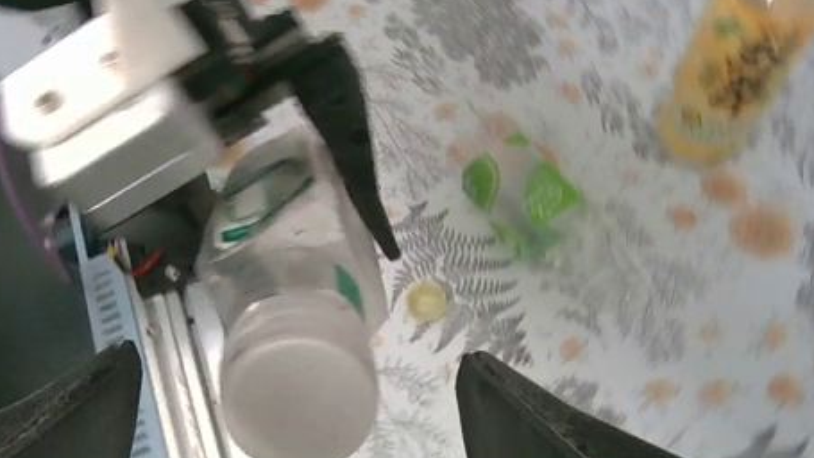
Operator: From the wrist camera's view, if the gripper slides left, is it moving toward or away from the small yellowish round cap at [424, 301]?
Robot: away from
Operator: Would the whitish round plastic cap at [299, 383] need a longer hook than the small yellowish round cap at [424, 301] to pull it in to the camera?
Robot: no
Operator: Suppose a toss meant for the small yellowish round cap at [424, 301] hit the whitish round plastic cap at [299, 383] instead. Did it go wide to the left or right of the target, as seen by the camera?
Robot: left
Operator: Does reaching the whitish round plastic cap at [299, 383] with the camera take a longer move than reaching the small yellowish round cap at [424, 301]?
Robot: no
